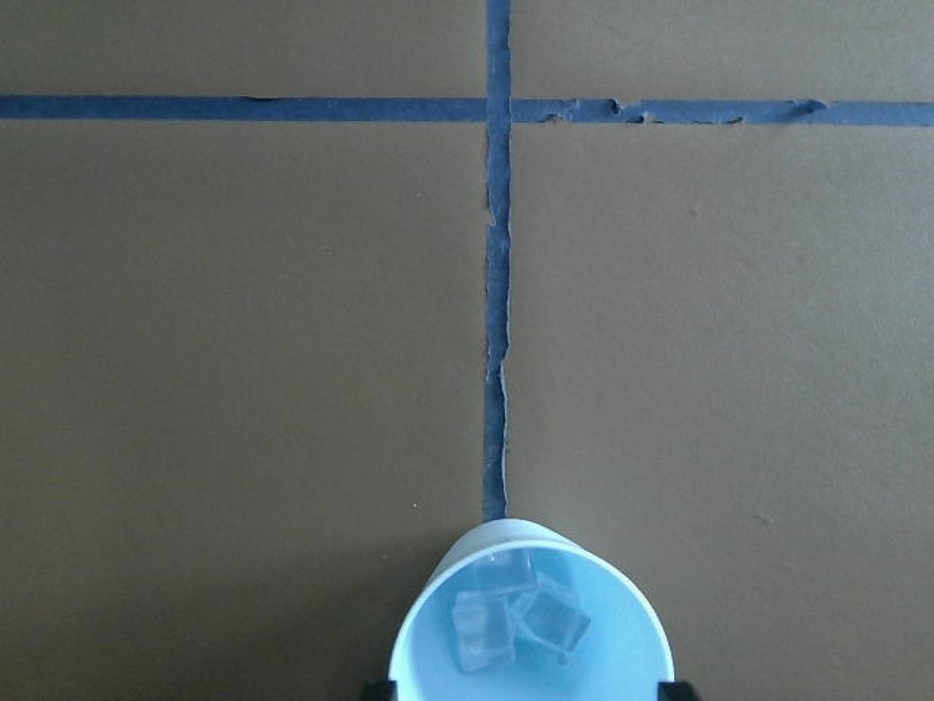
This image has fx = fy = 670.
Do you know how wide the ice @ <485, 628> is?
Roughly 0.9 inches.

